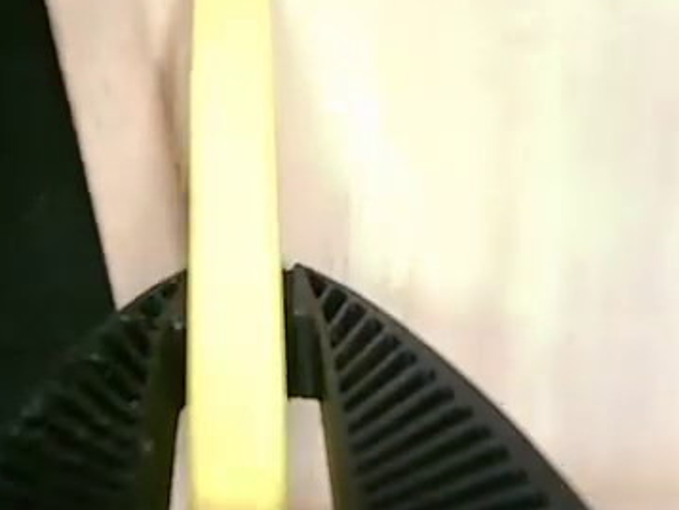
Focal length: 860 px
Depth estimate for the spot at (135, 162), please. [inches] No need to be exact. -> Roughly 4 inches.
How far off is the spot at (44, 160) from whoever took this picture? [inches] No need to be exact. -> It's roughly 5 inches from the lens.
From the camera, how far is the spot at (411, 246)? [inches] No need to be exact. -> It's 5 inches away.
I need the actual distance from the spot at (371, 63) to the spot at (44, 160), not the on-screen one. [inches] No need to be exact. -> Around 2 inches.
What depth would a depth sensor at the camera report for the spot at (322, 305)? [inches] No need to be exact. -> I'd say 5 inches.
